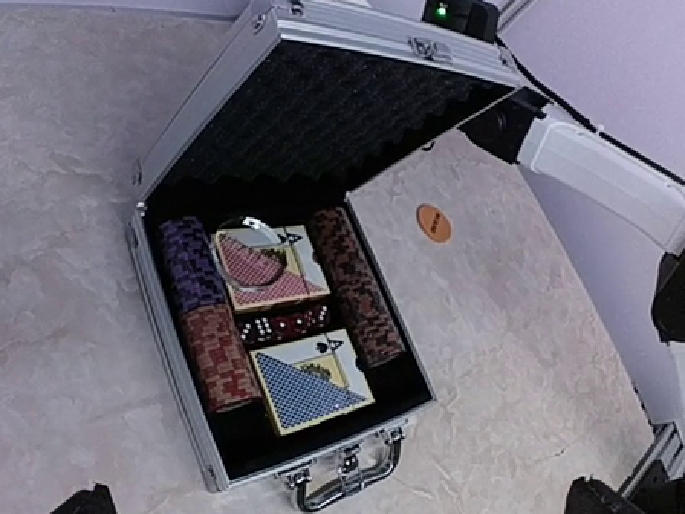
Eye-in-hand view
3D distance between pixel column 217, row 285 and pixel column 170, row 95 = 8.9 inches
depth of pixel column 0, row 91 = 15.0 inches
closer to viewer pixel column 535, row 378 vs pixel column 35, row 510 = Pixel column 35, row 510
pixel column 217, row 285 depth estimate = 14.5 inches
pixel column 170, row 95 z distance from camera = 19.2 inches
range pixel column 0, row 91 to pixel column 35, row 510 = 13.1 inches
pixel column 538, row 398 range from camera = 22.5 inches
